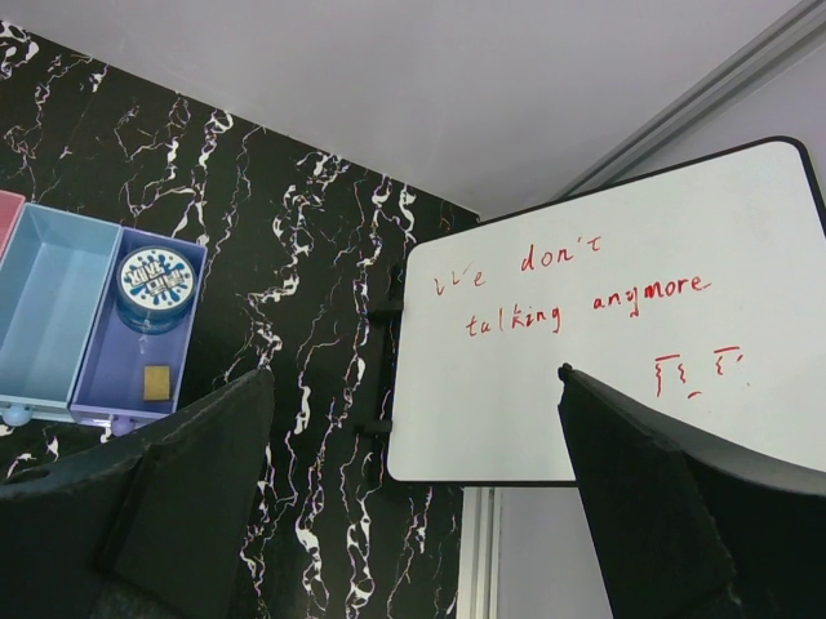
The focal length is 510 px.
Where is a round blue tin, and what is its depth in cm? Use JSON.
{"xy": [156, 277], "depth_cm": 45.0}
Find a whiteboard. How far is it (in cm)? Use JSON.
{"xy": [695, 261], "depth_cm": 43.9}
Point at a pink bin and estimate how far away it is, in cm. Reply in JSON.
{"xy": [13, 203], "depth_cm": 42.9}
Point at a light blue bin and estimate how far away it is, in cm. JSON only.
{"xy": [58, 258], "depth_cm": 48.0}
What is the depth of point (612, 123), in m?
0.575
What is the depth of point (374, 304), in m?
0.628
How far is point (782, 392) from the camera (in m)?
0.363
